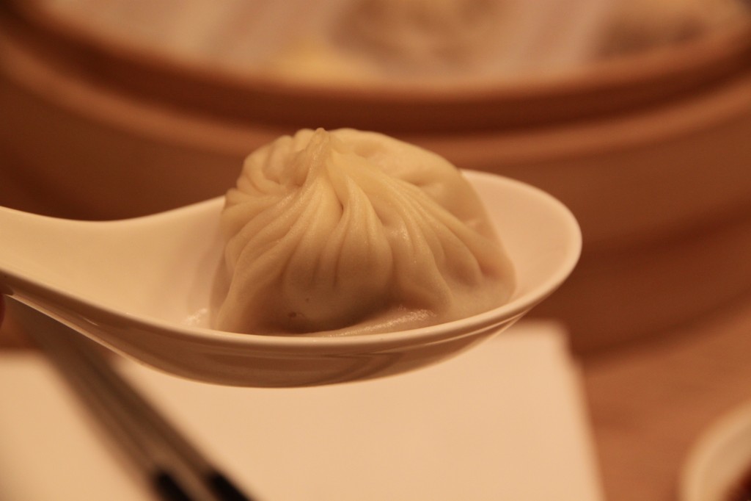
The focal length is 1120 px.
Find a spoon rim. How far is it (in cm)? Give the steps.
Pixel: (400, 335)
Opposite edges: (99, 308), (580, 252)
Apparent span = √((580 - 99)² + (308 - 252)²) = 484 px
Real span ≈ 7.0 cm
Distance = focal length × real span / apparent span = 1120 × 7.0 / 484 = 16.2 cm
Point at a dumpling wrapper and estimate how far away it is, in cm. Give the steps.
Pixel: (354, 239)
Opposite edges: (224, 232), (501, 246)
Apparent span = √((501 - 224)² + (246 - 232)²) = 277 px
Real span ≈ 4.4 cm
Distance = focal length × real span / apparent span = 1120 × 4.4 / 277 = 17.8 cm
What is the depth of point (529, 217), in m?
0.19
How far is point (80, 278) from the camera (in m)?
0.17
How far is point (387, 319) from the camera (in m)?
0.17
